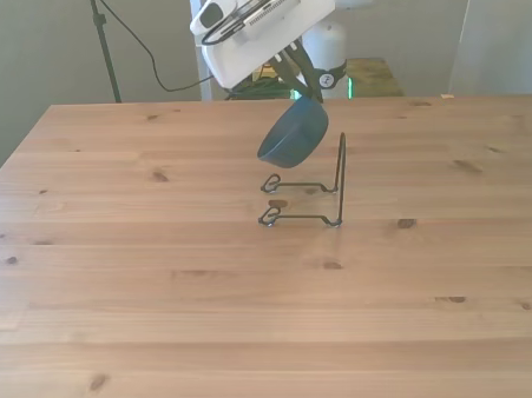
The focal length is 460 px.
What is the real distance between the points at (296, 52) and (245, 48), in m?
0.075
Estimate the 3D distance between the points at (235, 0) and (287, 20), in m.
0.082
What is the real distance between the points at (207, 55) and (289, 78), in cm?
12.3
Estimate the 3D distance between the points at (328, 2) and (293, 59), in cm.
9.2
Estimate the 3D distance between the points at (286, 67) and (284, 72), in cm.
0.7
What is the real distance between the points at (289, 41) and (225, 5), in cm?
10.7
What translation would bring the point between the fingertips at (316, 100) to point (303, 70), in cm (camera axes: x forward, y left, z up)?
-2.4, 2.2, 4.2
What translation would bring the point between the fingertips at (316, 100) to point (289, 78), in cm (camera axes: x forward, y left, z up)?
-2.6, 4.2, 3.0
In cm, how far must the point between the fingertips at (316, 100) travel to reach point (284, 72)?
6.8
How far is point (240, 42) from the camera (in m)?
0.627
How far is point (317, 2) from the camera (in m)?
0.639
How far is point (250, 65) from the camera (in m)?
0.635
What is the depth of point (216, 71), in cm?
62.3
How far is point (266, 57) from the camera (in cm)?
63.8
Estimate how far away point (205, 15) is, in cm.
59.7
